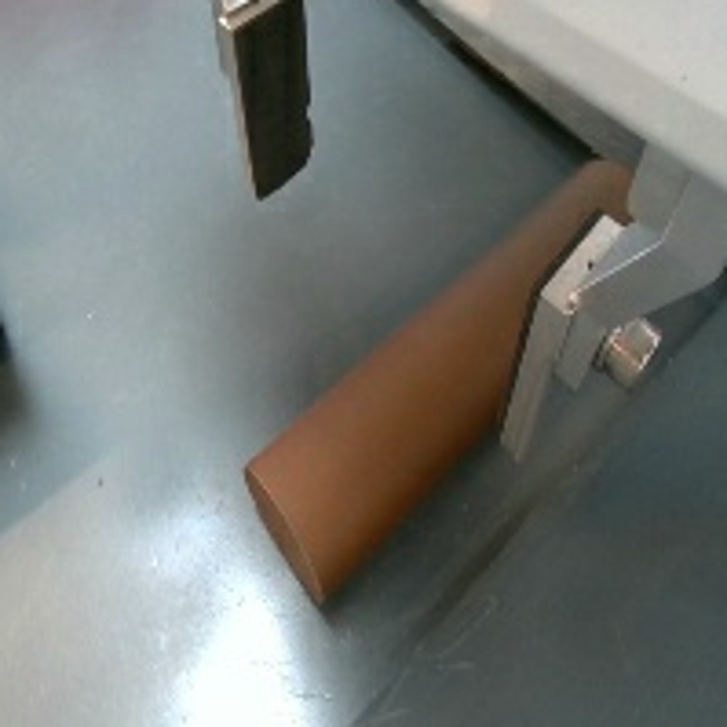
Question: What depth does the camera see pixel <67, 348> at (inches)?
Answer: 7.3in.

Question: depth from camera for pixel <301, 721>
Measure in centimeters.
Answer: 13.8cm.

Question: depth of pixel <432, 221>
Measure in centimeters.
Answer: 21.7cm.

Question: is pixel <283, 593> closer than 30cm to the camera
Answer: Yes.

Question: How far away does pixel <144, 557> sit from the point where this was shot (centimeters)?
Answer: 15.5cm.

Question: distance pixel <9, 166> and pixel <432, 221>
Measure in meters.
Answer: 0.167m.

